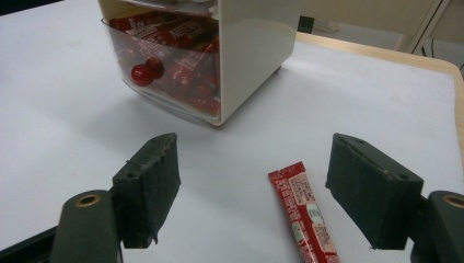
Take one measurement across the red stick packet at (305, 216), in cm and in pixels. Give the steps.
Physical size ≈ 1.9 cm
Edges: (290, 222), (319, 211)
Apparent size = √((319 - 290)² + (222 - 211)²) = 31 px
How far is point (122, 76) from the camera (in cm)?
23.3
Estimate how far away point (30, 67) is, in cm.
30.2
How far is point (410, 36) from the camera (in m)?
1.305
